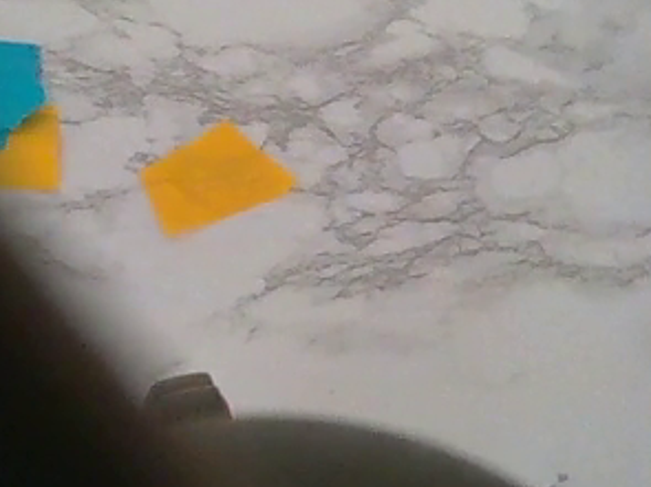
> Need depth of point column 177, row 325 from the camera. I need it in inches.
13.9 inches.
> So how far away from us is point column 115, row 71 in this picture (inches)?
16.7 inches.
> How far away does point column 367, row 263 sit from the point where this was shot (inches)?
14.6 inches.
